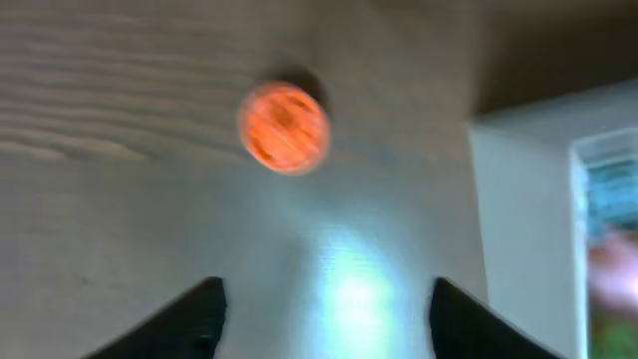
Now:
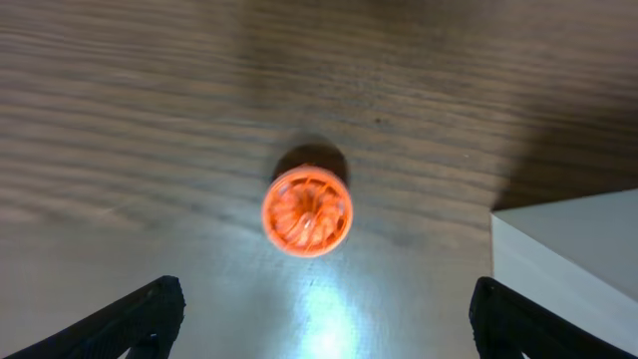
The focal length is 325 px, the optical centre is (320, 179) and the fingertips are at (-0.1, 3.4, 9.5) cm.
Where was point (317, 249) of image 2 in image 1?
[298, 166]
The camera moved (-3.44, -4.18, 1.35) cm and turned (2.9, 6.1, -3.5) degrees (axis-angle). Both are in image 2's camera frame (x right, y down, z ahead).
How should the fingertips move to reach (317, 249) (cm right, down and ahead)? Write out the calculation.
Same point in image 1: (298, 166)
Lens distortion: small
With the camera's turn undone = (298, 166) rotated by (-2.9, -6.1, 3.5) degrees = (263, 180)
Disparity in y = 180 − 249 = -69 px
Pixels from centre = 180 − 179 = 1 px
Depth = (focal length × move down − pixels from centre × move ahead) / disparity = (325 × (-4.18) − 1 × 1.35) / (-69) = (-1358.5 − 1.35) / (-69) = -1359.85 / (-69) = 19.7 cm
Right of the camera = (x − centre x) × depth / focal length = (317 − 320) × 19.7 / 325 = -0.2 cm
Down from the camera = (y − centre y) × depth / focal length = (249 − 179) × 19.7 / 325 = 4.2 cm
Offset = (right, down, depth) − fingertips = (-0.2, 4.2, 19.7) − (-0.1, 3.4, 9.5) = (-0.1, 0.8, 10.2) cm
Would the fingertips close on that exact spot? no
